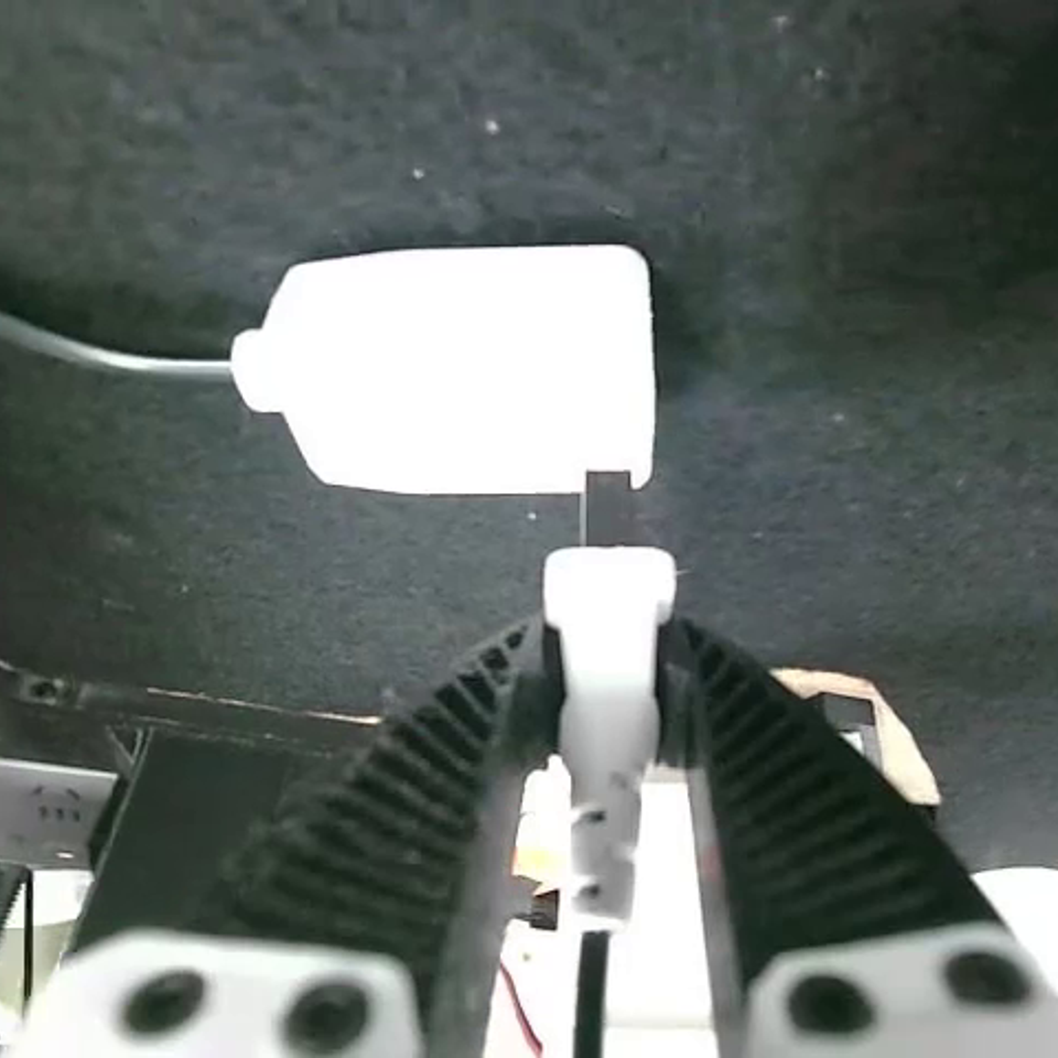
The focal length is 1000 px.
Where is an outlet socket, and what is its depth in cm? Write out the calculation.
Position in the image: (468, 369)
Endpoints: (314, 263), (314, 474)
Size in the image = 474 − 263 = 211 px
Actual size ≈ 2.9 cm
Depth = focal length × actual size ÷ size in the image = 1000 × 2.9 ÷ 211 = 13.7 cm
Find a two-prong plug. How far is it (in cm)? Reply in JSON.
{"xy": [609, 607], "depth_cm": 12.1}
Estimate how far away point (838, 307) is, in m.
0.14
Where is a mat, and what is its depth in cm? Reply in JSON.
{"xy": [1030, 331], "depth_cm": 14.0}
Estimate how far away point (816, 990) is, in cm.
7.5
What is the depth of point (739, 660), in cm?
12.1
